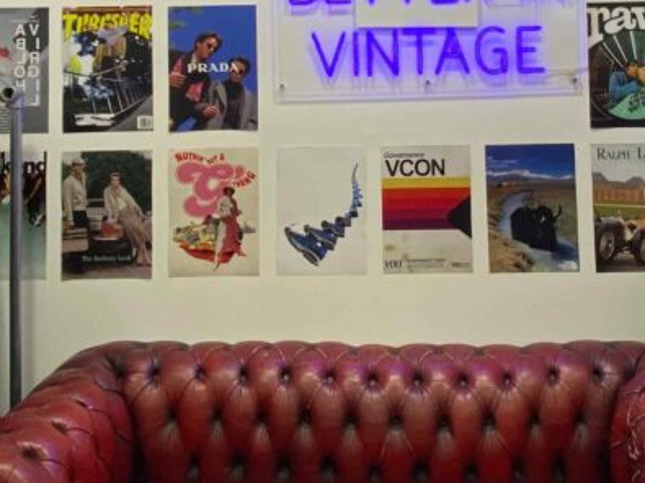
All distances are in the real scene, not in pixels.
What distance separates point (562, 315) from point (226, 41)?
1.42 metres

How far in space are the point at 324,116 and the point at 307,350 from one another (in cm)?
75

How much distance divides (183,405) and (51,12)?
134cm

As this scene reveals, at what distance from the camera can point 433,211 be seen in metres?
2.70

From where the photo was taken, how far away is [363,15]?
8.72ft

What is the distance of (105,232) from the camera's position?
2.79 meters

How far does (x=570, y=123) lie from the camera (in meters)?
2.63

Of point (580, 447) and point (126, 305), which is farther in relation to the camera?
point (126, 305)

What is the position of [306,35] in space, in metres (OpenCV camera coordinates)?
(-0.05, -0.68, 2.67)

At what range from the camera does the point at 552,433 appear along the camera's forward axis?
2383mm

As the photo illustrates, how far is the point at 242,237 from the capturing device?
2754 mm

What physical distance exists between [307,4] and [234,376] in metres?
1.19

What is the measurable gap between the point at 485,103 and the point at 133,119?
1154 mm

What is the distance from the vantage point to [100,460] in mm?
2250

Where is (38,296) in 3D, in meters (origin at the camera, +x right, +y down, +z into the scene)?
(-0.92, 0.17, 2.83)

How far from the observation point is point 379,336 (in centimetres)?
276

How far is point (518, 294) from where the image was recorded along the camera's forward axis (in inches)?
106

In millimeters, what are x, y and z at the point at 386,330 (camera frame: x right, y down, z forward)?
(214, 287, 2759)

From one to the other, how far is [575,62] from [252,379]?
1423mm
